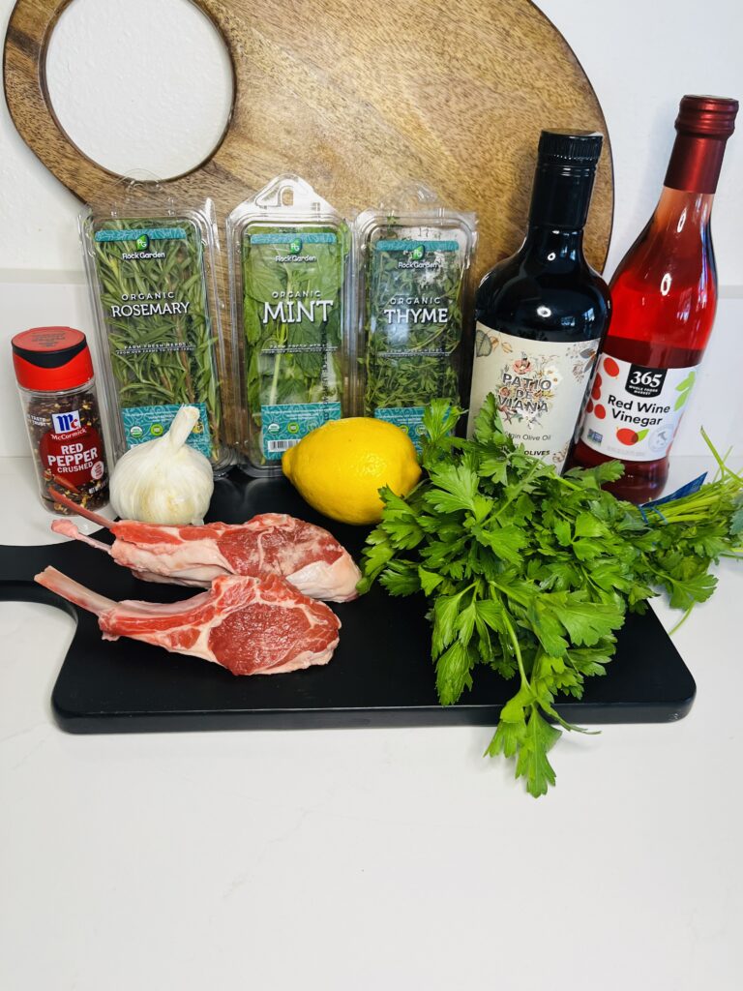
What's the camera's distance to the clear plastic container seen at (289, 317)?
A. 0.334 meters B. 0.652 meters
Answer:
B. 0.652 meters
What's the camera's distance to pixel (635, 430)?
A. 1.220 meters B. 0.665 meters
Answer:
B. 0.665 meters
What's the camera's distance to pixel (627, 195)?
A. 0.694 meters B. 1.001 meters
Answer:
A. 0.694 meters
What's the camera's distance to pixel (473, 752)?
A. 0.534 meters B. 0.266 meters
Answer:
A. 0.534 meters
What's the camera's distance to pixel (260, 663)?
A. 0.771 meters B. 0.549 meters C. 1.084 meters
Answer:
B. 0.549 meters
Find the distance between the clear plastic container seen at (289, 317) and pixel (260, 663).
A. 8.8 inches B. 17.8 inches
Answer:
A. 8.8 inches
